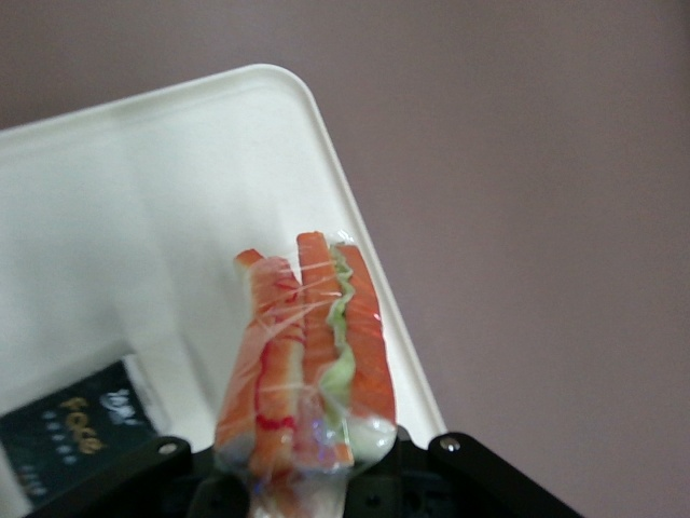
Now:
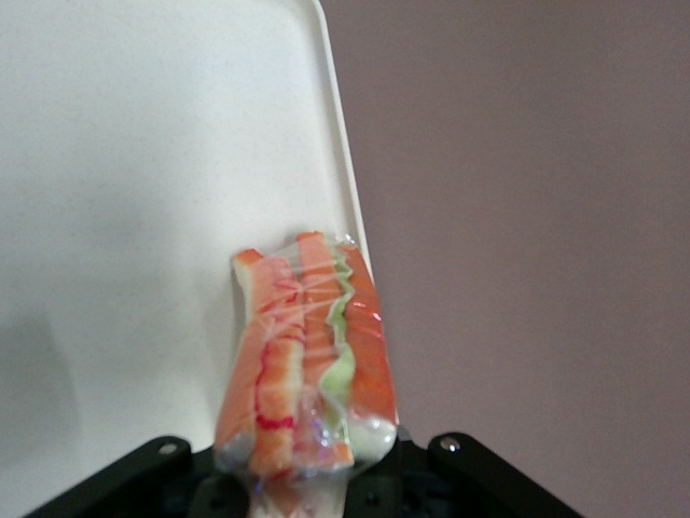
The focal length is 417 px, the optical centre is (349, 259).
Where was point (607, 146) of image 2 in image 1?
[551, 123]
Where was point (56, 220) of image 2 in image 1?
[174, 269]
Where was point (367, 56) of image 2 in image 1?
[346, 109]
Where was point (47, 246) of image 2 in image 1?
[172, 286]
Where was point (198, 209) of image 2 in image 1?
[256, 243]
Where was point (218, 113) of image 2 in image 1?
[255, 177]
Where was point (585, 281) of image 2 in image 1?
[550, 232]
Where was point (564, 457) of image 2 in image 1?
[555, 368]
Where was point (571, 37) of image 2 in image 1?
[504, 45]
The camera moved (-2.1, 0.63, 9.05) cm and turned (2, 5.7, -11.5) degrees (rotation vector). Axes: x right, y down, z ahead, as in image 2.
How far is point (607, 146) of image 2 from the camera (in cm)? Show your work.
Match in image 1: (551, 123)
Lens distortion: small
Corrected for the turn = (551, 123) rotated by (-2, -5.7, 11.5) degrees = (521, 181)
Parallax in x = 521 − 607 = -86 px
Pixels from centre = 521 − 349 = 172 px
Depth = (focal length × move right − pixels from centre × move ahead) / parallax = (417 × (-2.1) − 172 × 9.05) / (-86) = (-875.7 − 1556.6) / (-86) = -2432.3 / (-86) = 28.3 cm
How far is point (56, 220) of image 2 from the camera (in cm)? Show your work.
Match in image 1: (174, 269)
Lens distortion: small
Corrected for the turn = (174, 269) rotated by (-2, -5.7, 11.5) degrees = (123, 243)
Parallax in x = 123 − 56 = 67 px
Pixels from centre = 123 − 349 = -226 px
Depth = (focal length × move right − pixels from centre × move ahead) / parallax = (417 × (-2.1) − (-226) × 9.05) / 67 = (-875.7 − (-2045.3)) / 67 = 1169.6 / 67 = 17.5 cm
